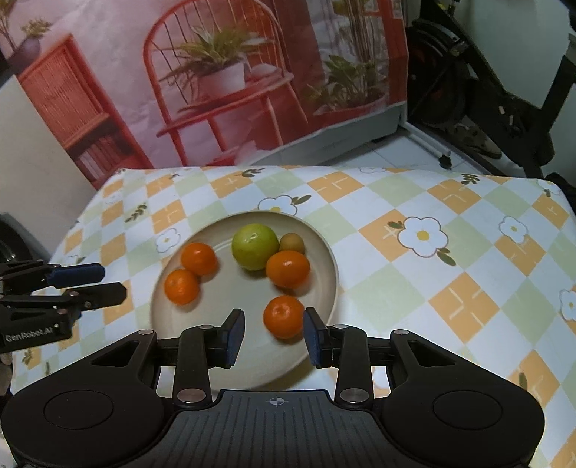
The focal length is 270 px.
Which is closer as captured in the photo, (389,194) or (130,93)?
(389,194)

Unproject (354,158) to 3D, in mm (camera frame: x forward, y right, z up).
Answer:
(1157, 289, 331)

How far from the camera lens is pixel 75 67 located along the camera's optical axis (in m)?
0.478

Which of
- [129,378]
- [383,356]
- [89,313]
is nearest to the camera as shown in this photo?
[129,378]

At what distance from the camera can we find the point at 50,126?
53.7 cm

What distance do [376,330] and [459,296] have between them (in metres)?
0.090

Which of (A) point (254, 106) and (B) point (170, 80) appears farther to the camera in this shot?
(A) point (254, 106)

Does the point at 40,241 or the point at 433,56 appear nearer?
the point at 433,56

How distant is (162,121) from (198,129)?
0.119 metres

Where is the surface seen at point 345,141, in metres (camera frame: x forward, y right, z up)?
(1.088, 0.238, 0.380)

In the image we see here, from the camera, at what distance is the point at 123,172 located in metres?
0.565

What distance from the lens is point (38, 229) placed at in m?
0.951

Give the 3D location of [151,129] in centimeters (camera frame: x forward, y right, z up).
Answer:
(72.2, -40.4, 31.9)

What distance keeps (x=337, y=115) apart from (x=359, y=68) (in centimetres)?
20.6

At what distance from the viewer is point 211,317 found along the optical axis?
26.8 cm

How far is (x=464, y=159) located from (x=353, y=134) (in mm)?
496

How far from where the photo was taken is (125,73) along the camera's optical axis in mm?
575

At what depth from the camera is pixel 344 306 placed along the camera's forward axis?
249mm

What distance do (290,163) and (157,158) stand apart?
1.617 feet

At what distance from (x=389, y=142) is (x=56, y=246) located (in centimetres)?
172.6

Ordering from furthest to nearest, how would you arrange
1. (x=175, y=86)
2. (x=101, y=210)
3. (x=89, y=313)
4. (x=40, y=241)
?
(x=40, y=241) > (x=175, y=86) > (x=101, y=210) > (x=89, y=313)

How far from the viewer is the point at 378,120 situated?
107.5cm

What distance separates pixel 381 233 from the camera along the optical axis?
293mm
